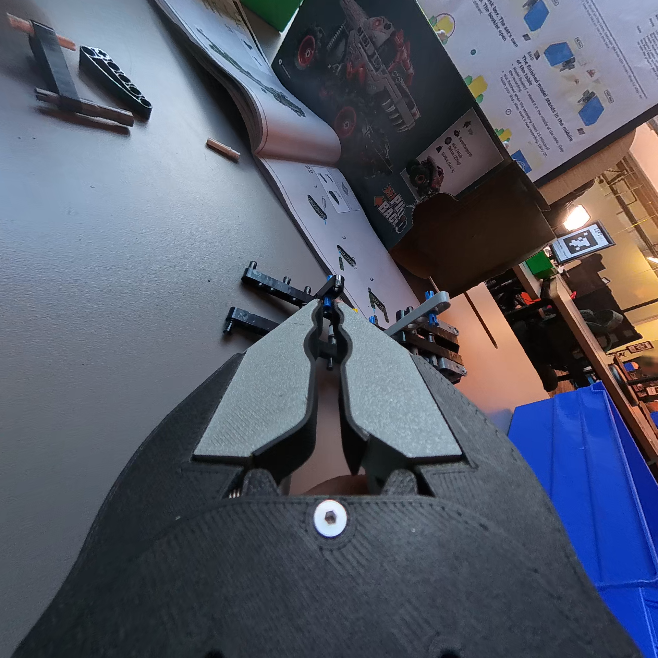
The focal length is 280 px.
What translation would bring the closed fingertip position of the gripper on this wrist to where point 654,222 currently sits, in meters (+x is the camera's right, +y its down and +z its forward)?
(5.275, -1.713, 4.327)

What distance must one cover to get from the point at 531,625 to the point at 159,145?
24.8 centimetres

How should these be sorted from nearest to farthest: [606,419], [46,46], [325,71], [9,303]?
1. [9,303]
2. [46,46]
3. [606,419]
4. [325,71]

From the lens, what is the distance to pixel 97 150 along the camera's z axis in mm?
146

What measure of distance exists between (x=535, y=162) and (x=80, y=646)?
1.658 feet

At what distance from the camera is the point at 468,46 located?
1.143 feet

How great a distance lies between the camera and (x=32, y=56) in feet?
0.47

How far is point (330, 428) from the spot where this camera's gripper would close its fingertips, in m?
0.08

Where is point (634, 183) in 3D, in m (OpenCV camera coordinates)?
(5.036, -2.406, 4.556)

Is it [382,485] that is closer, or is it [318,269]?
[382,485]

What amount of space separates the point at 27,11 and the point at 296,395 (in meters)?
0.26

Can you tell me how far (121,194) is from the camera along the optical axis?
145 mm

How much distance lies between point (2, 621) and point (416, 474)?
118 millimetres

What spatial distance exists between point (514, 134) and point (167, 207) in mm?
424

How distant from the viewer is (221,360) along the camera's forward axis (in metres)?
0.14

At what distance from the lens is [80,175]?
0.14 metres

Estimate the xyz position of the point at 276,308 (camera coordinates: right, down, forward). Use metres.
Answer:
(-0.035, -0.014, 0.183)

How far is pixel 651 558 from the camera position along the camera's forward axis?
0.484 feet

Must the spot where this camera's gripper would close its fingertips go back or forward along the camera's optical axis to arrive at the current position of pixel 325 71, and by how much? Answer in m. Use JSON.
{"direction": "forward", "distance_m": 0.142}

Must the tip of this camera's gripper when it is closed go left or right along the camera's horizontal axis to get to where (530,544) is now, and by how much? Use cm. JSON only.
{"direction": "right", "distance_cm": 3.7}

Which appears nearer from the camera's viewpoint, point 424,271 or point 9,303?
point 9,303

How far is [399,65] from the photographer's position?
25.9 cm

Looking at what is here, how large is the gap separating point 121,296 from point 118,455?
6.8 cm

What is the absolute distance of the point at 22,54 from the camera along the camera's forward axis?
14.0 centimetres

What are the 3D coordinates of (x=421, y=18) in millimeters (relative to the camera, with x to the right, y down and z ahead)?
(80, -268, 238)

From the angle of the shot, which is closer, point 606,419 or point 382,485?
point 382,485

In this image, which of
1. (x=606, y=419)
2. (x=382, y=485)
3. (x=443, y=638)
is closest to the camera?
(x=443, y=638)
